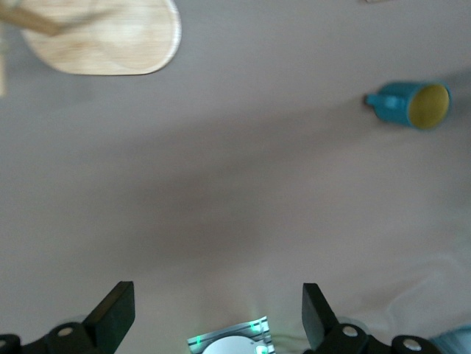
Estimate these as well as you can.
Distance from the claw tips to the cutting board at (108,37) is estimated at 42.2 centimetres.
